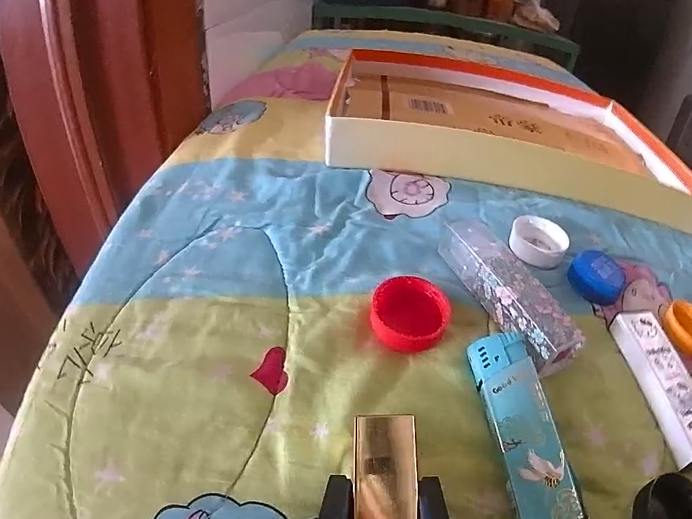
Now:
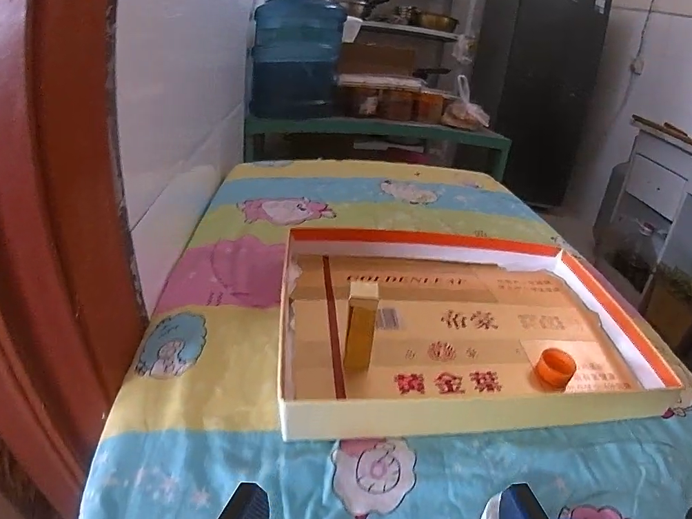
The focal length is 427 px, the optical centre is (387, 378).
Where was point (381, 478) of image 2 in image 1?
[414, 195]
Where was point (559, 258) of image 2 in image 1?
[609, 110]
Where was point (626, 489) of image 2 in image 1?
[663, 266]
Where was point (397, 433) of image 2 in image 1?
[434, 172]
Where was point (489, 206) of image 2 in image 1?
[548, 76]
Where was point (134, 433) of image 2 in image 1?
[185, 164]
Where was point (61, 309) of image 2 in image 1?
[138, 65]
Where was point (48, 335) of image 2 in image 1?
[120, 92]
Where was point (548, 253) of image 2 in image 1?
[599, 103]
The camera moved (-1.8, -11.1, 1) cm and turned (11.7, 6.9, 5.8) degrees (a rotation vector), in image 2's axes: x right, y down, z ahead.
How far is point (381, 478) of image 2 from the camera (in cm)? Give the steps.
In image 1: (414, 195)
Lens distortion: too large to triangulate
Depth ≈ 23.2 cm
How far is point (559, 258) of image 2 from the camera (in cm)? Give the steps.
In image 1: (609, 110)
Lens distortion: too large to triangulate
Depth ≈ 44.5 cm
